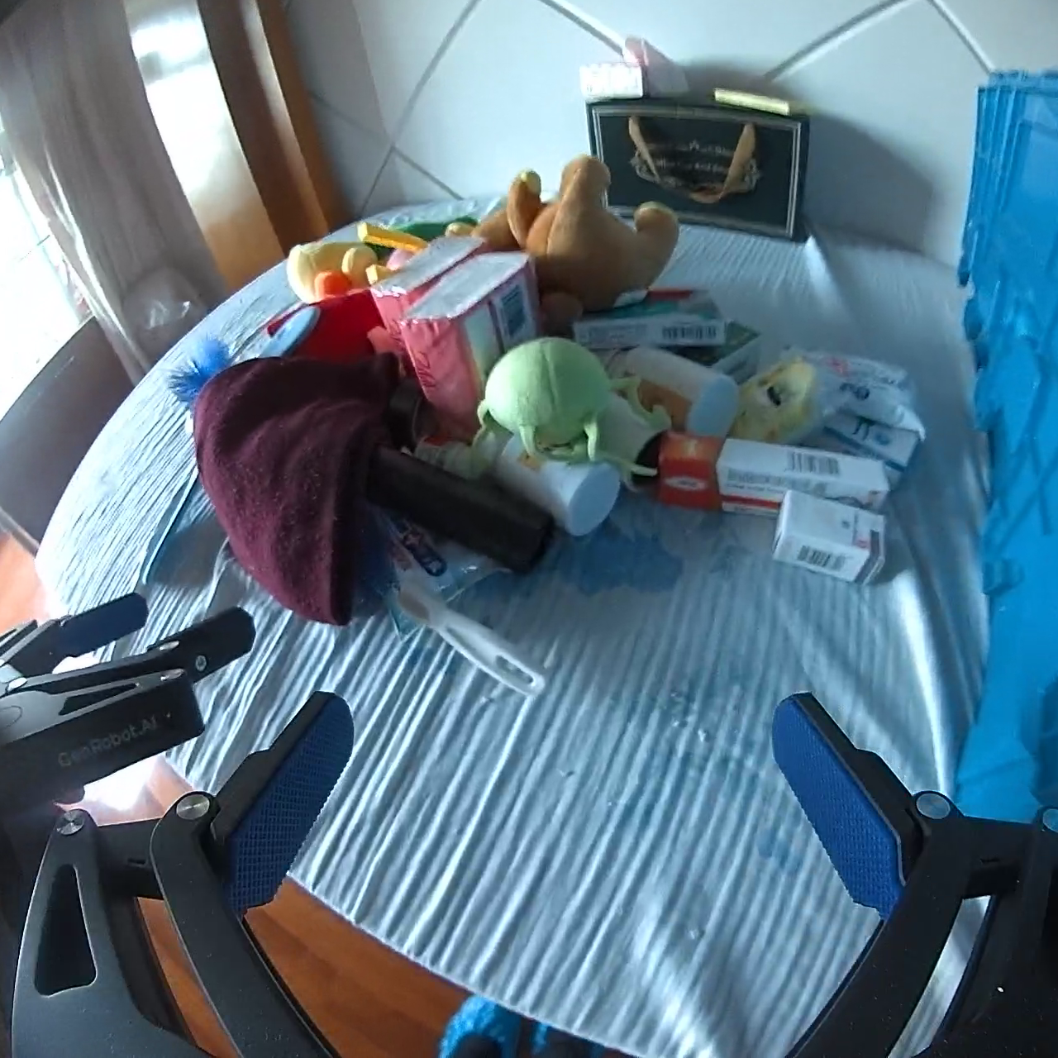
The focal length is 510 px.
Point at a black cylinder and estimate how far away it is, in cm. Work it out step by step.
Pixel: (459, 501)
Edges: (442, 535), (469, 480)
Apparent span = √((469 - 442)² + (535 - 480)²) = 61 px
Physical span ≈ 3.4 cm
Depth = focal length × physical span / apparent span = 510 × 3.4 / 61 = 28.4 cm
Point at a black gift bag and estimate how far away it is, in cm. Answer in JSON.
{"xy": [698, 170], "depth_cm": 48.4}
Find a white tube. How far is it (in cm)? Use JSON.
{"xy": [574, 488], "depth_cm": 26.3}
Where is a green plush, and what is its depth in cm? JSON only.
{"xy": [545, 397], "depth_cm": 24.9}
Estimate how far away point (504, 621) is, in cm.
27.0
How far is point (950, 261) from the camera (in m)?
0.49
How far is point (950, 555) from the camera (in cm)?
25.0
